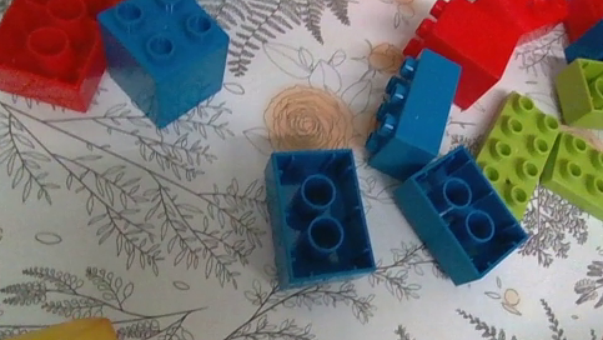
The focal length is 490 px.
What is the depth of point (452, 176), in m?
0.214
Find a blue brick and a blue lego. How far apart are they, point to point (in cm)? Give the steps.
Blue brick: pixel (450, 203), depth: about 19.6 cm
Blue lego: pixel (166, 46), depth: about 16.4 cm
Offset across the image: about 11.7 cm
Depth offset = 19.6 - 16.4 = 3.2 cm
Straight-line distance = sqrt(offset across the image^2 + depth offset^2) = sqrt(11.7^2 + 3.2^2) = 12.1 cm
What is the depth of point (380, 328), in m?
0.190
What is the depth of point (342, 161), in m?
0.192
